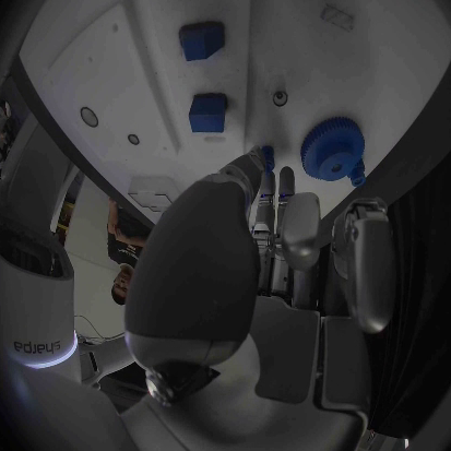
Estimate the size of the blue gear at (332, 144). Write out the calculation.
True span ≈ 4.6 cm
Endpoints: (332, 118), (332, 180)
Span in the image = 180 − 118 = 62 px
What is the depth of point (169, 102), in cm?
9.6
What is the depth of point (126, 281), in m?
1.02
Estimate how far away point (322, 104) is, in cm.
8.8
